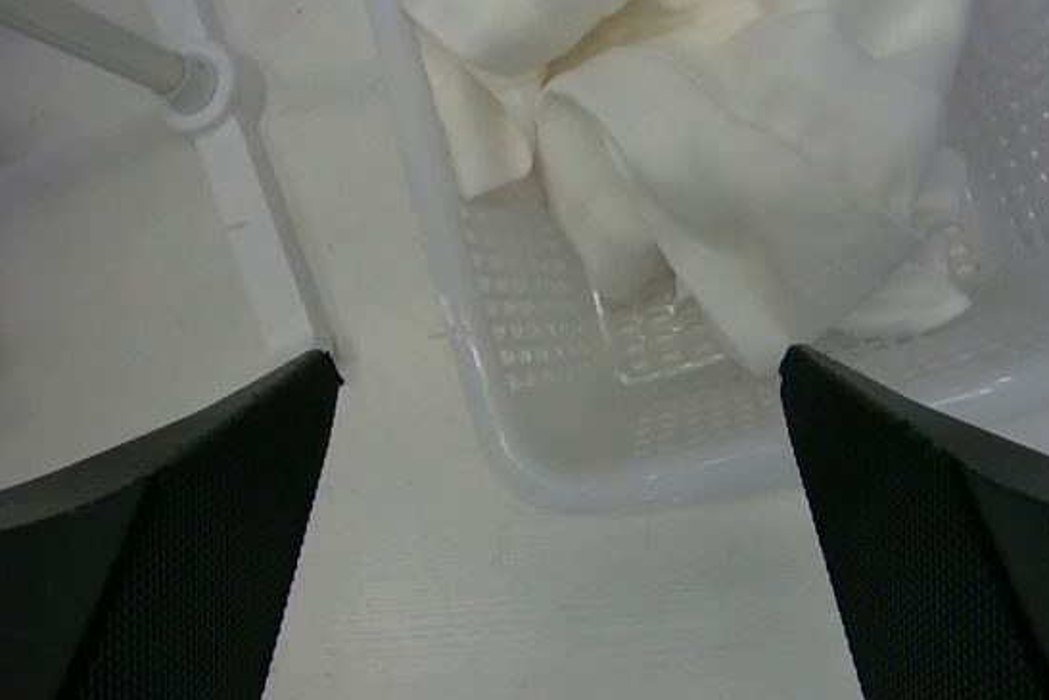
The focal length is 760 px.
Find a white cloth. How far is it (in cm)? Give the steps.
Pixel: (689, 2)
Opposite edges: (430, 77), (952, 77)
Apparent span = 952 - 430 = 522 px
Physical span ≈ 19.2 cm
Depth = focal length × physical span / apparent span = 760 × 19.2 / 522 = 28.0 cm
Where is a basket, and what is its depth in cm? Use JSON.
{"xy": [603, 407], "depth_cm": 33.9}
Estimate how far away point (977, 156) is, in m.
0.34
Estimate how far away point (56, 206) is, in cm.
46.9
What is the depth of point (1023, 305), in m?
0.30
